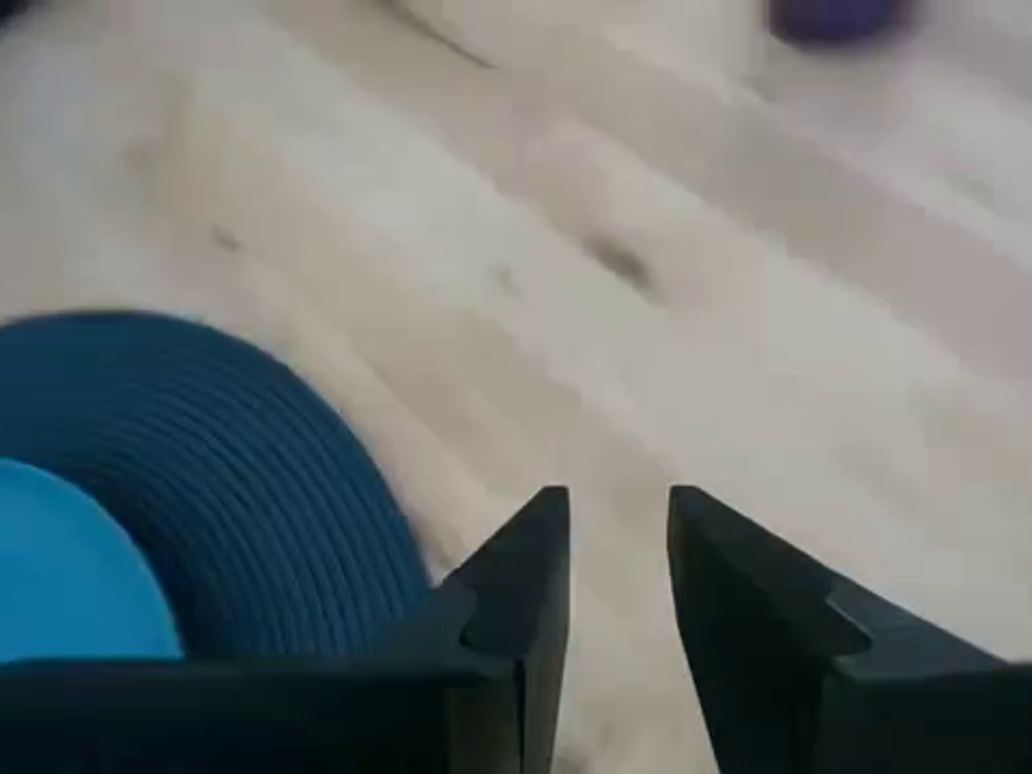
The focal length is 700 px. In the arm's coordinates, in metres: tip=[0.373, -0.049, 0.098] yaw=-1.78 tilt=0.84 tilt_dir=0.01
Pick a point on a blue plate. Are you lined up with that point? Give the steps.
Blue plate: at (3, 570)
Where the gripper would land if lowered straight down: (671, 612)
Error right in the picture ≈ -0.228 m
Error up in the picture ≈ 0.017 m
Picture right, in the arm's axes = (cos(yaw), sin(yaw)) = (cos(-1.78), sin(-1.78)) = (-0.208, -0.978)
Picture up, in the arm's axes = (-sin(yaw), cos(yaw)) = (0.978, -0.208)
Move = error right · picture right + error up · picture up = -0.228 · (-0.208, -0.978) + 0.017 · (0.978, -0.208) = (0.064, 0.219) m
Goal = tip + move = (0.373, -0.049) + (0.064, 0.219) = (0.437, 0.170) m
Length of the move = √(0.064² + 0.219²) = 0.228 m
Lined up (within 0.02 m)? 0.228 ≥ 0.02, so no
